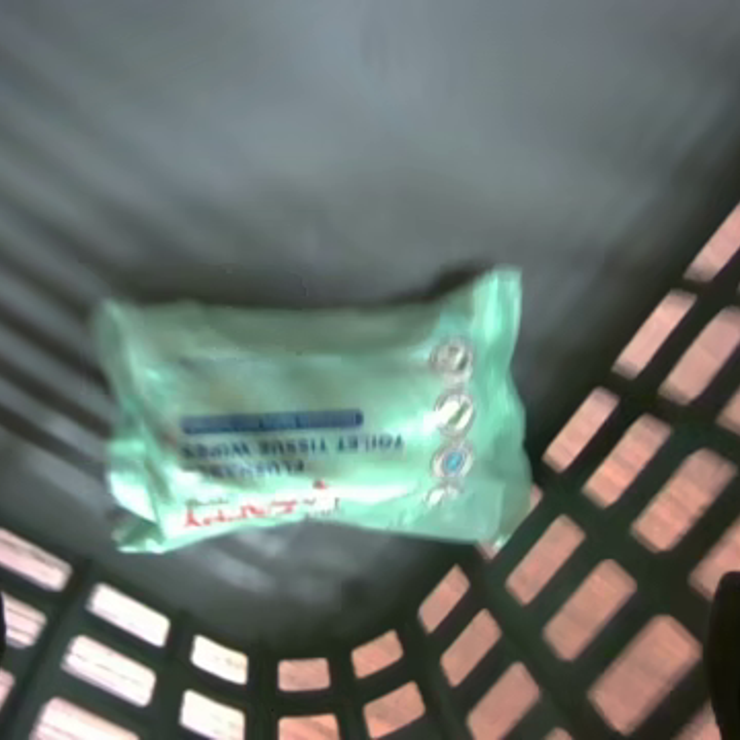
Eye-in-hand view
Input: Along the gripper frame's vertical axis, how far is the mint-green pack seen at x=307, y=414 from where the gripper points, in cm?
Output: Go 2.2 cm down.
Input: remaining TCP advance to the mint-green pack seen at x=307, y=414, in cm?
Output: Roughly 9.4 cm ahead of the tips.
